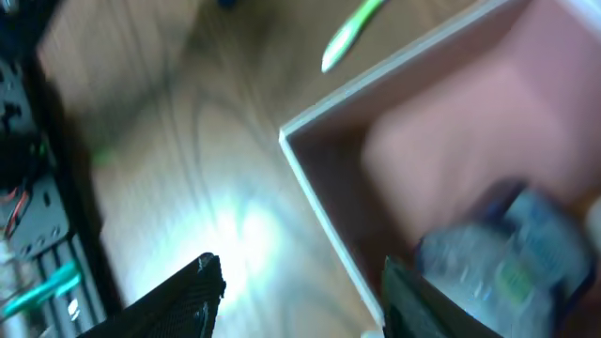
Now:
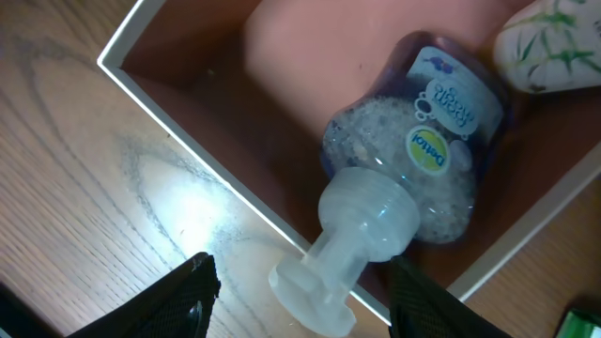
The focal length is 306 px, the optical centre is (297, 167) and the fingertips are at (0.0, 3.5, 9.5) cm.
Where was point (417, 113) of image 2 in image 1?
[509, 248]
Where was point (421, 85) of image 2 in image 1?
[515, 227]
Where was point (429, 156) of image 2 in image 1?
[513, 289]
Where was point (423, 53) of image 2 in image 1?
[520, 199]
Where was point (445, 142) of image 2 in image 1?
[530, 282]
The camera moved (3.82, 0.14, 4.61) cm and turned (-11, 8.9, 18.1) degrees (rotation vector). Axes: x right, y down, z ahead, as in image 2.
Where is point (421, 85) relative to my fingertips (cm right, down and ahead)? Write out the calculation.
Same point in image 1: (515, 227)
Lens distortion: small, but there's too little parallax to triangulate reliably
Depth: about 14.5 cm
Right of the camera = (x - centre x) * depth / focal length = (421 - 297) * 14.5 / 306 = 5.9 cm
Down from the camera = (y - centre y) * depth / focal length = (85 - 167) * 14.5 / 306 = -3.9 cm
From the fingertips = (right, down, depth) - fingertips = (5.9, -3.9, 14.5) - (0.0, 3.5, 9.5) = (5.9, -7.4, 5.0) cm
If I closed now, would that point be between the fingertips? no
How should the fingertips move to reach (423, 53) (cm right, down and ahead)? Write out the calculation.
Same point in image 1: (520, 199)
Lens distortion: small
With the camera's turn undone = (520, 199) rotated by (11, -8.9, -18.1) degrees = (448, 82)
Disparity in y = 82 - 53 = 29 px
Pixels from centre = 82 - 167 = -85 px
Depth = (focal length * move down - pixels from centre * move ahead) / disparity = (306 * 0.14 - (-85) * 4.61) / 29 = (42.84 - (-391.85)) / 29 = 434.69 / 29 = 15.0 cm
Right of the camera = (x - centre x) * depth / focal length = (423 - 297) * 15.0 / 306 = 6.2 cm
Down from the camera = (y - centre y) * depth / focal length = (53 - 167) * 15.0 / 306 = -5.6 cm
From the fingertips = (right, down, depth) - fingertips = (6.2, -5.6, 15.0) - (0.0, 3.5, 9.5) = (6.2, -9.1, 5.5) cm
If I closed now, would that point be between the fingertips? no
